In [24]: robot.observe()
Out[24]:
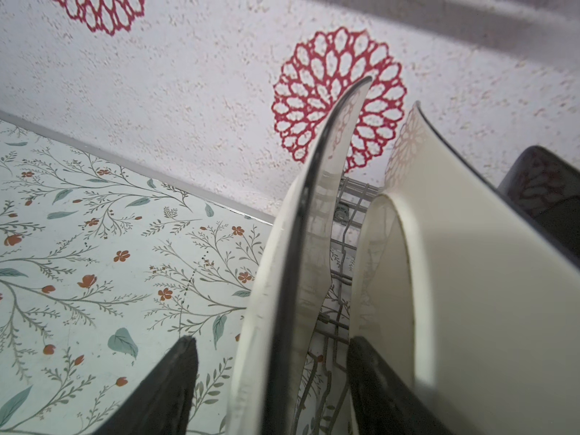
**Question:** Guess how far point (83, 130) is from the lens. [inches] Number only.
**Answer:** 16.9

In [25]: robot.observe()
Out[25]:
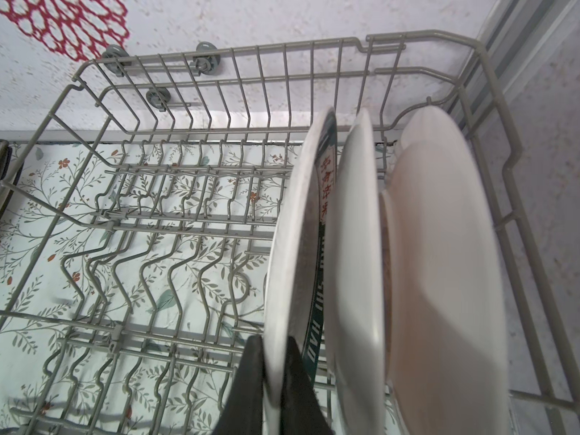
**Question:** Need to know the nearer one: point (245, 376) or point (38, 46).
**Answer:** point (245, 376)

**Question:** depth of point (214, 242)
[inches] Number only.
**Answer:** 10.4

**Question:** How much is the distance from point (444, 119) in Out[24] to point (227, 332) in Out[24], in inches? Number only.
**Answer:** 13.3

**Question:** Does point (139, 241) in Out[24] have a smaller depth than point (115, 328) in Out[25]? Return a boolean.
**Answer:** false

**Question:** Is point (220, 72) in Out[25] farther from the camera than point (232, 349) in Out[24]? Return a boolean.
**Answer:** true

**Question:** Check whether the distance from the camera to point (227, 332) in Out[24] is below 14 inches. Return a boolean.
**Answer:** true

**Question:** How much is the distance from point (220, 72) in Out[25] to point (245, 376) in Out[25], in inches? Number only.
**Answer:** 12.5

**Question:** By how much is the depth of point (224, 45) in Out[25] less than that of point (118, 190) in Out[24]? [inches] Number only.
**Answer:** 2.9

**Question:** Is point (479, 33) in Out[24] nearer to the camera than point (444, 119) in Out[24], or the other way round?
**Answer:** point (479, 33) in Out[24]

